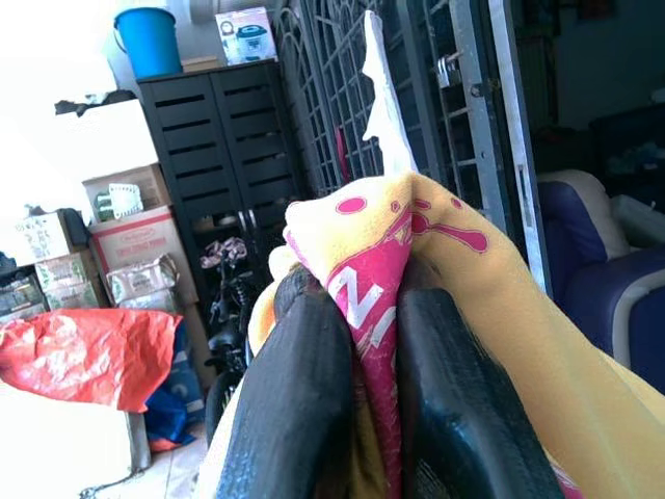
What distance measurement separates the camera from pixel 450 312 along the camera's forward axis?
0.226ft

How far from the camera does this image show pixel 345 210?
7.9 cm

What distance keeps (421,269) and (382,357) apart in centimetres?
2.0

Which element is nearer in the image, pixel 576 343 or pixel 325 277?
pixel 325 277

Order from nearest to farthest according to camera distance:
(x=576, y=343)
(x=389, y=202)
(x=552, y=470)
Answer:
(x=552, y=470)
(x=389, y=202)
(x=576, y=343)

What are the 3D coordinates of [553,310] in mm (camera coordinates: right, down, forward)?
(53, 16, 100)

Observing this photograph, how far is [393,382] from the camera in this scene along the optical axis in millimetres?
66

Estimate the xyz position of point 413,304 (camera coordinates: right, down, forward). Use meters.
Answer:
(0.013, 0.010, 0.070)

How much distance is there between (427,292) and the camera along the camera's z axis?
0.072 m

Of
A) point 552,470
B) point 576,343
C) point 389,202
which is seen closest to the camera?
point 552,470

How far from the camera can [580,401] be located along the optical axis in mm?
90

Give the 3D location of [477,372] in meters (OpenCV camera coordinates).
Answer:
(0.021, 0.018, 0.060)

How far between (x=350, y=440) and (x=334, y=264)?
0.027 m

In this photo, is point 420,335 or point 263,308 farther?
point 263,308

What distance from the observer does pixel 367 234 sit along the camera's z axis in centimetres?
7.4

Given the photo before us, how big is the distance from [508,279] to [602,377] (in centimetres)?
3.2

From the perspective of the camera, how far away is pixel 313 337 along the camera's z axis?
6.3 centimetres

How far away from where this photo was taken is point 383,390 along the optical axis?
0.217 ft

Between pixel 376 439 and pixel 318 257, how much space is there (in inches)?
1.22

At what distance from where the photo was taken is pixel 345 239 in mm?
74

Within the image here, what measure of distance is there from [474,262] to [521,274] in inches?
0.47

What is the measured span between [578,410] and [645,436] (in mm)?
24

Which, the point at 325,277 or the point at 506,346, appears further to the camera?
the point at 506,346
